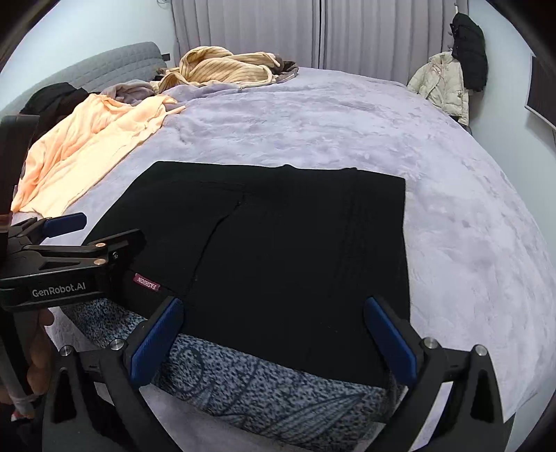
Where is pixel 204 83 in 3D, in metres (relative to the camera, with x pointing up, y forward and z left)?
(0.632, 0.681, 0.276)

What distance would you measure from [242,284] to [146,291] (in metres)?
0.065

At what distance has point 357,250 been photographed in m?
0.128

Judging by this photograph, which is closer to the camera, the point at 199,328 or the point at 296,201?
the point at 199,328

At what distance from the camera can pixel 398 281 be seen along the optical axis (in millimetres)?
114

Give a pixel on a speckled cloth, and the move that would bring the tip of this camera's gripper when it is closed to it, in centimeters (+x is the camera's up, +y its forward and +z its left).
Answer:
(278, 393), offset (-3.7, -4.8, -0.2)

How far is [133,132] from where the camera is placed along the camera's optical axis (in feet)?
1.545

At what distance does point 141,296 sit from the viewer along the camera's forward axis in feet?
0.383

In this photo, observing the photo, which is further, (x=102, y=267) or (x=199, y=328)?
(x=199, y=328)

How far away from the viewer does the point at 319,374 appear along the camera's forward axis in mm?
85

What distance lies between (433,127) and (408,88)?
879 mm

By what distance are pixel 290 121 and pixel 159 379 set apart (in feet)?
1.475

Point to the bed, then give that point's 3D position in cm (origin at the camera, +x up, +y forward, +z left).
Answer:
(347,115), at (28.5, 41.9, -17.8)

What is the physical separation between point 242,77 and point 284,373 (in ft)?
3.233

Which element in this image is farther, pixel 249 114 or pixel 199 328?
pixel 249 114

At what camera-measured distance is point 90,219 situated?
0.234 m

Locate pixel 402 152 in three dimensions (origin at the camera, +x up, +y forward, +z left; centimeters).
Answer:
(14.7, 29.9, -22.7)

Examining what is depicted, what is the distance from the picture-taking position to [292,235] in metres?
0.137

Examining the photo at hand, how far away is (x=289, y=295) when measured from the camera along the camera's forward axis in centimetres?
11.3
